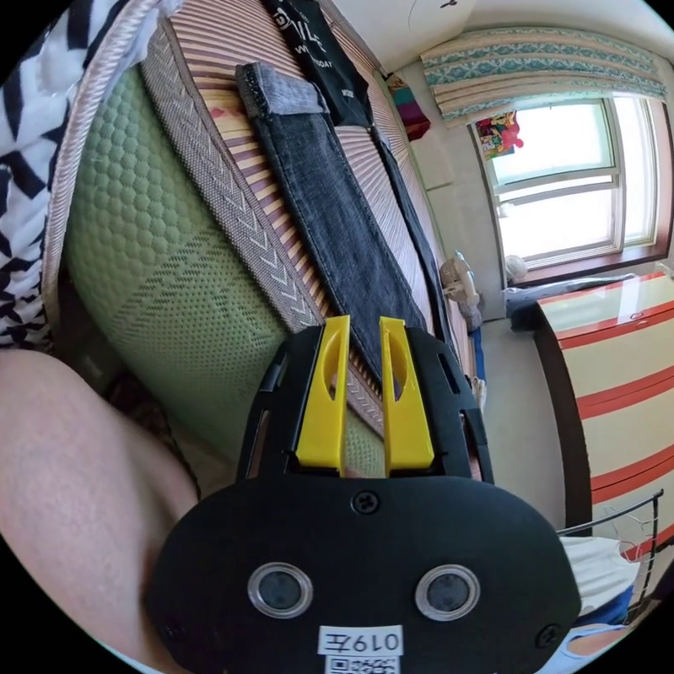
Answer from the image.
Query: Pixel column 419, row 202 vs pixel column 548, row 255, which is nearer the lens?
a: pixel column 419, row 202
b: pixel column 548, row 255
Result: a: pixel column 419, row 202
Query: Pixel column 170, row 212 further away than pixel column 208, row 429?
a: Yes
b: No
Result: b: No
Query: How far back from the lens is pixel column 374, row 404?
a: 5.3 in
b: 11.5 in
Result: b: 11.5 in
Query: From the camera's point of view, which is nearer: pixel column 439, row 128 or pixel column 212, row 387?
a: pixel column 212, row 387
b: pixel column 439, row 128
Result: a: pixel column 212, row 387
